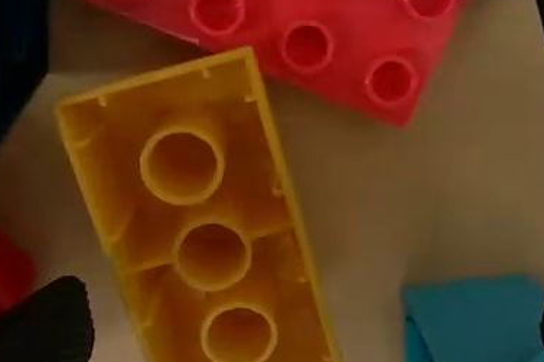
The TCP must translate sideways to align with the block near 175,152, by 25 millimeters left.
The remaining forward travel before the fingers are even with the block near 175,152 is 13 millimeters.
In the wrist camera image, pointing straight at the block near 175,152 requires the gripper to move up.
